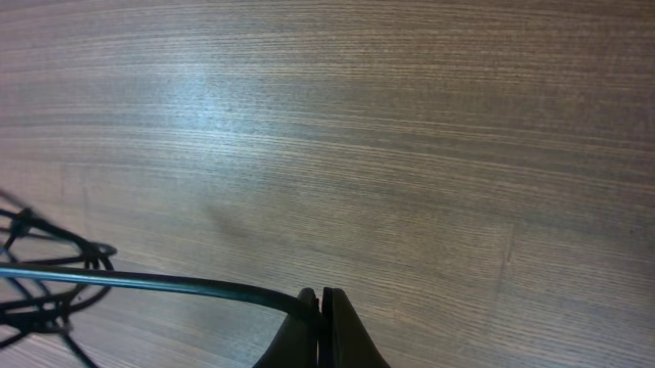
depth to the spot at (x=243, y=188): 12.6 in
d(the spot at (x=577, y=147), the spot at (x=233, y=254)): 11.9 in
the spot at (x=577, y=147) camera range: 9.2 in
depth at the spot at (x=604, y=180): 9.1 in
farther one between the spot at (x=233, y=254) and the spot at (x=444, y=196): the spot at (x=233, y=254)
viewer distance to the spot at (x=466, y=258): 10.4 in
